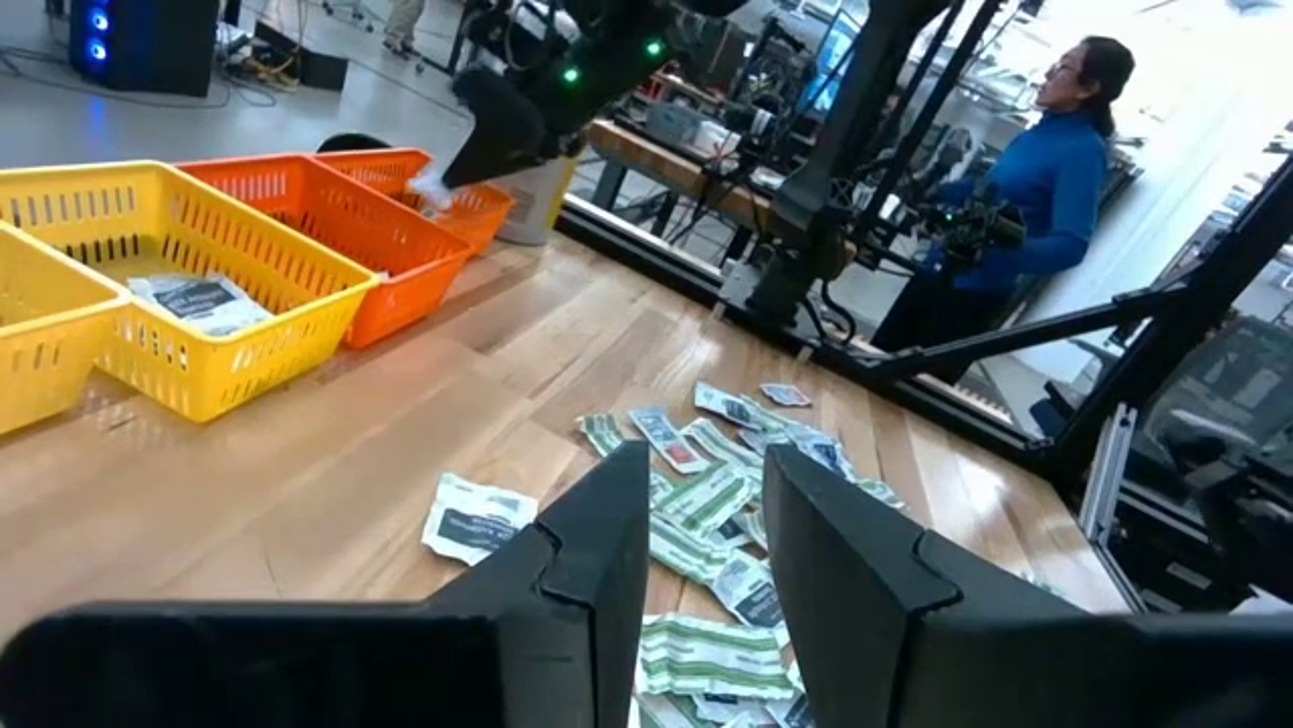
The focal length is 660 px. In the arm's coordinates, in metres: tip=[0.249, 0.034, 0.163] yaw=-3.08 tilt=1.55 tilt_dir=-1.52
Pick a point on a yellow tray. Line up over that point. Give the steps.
Yellow tray: at (128, 215)
Going straight down, the gripper lands: below the picture
Offset right in the picture ≈ -0.279 m
Offset up in the picture ≈ 0.270 m
Picture right, in the arm's axes = (cos(yaw), sin(yaw)) = (cos(-3.08), sin(-3.08)) = (-0.998, -0.062)
Picture up, in the arm's axes = (-sin(yaw), cos(yaw)) = (0.062, -0.998)
Move = offset right × picture right + offset up × picture up = -0.279 × (-0.998, -0.062) + 0.270 × (0.062, -0.998) = (0.295, -0.252) m
New position = tip + move = (0.249, 0.034) + (0.295, -0.252) = (0.544, -0.218) m
Length of the move = √(0.295² + (-0.252)²) = 0.388 m
Lined up to begin with (within 0.02 m)? 0.388 ≥ 0.02, so no
